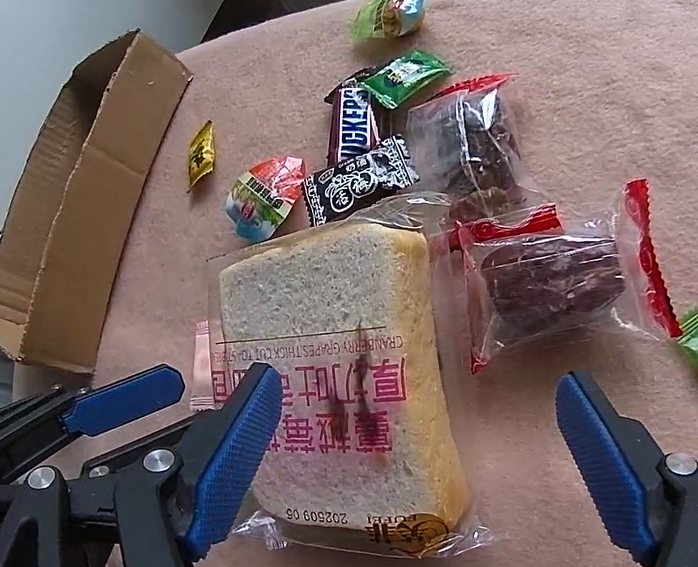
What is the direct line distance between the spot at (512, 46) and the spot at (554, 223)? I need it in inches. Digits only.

4.1

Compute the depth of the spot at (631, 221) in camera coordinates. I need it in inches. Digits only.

4.7

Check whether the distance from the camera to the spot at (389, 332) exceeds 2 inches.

Yes

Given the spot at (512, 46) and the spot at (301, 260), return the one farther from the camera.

spot at (512, 46)

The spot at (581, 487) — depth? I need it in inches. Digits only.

5.0

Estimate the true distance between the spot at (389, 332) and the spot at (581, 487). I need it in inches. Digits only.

3.5

